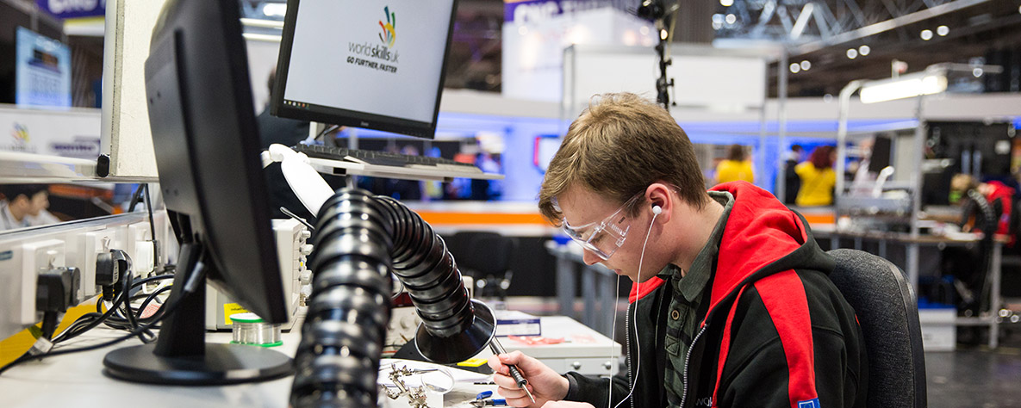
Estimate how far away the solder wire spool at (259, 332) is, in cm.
124.6
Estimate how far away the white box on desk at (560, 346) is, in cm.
191.1
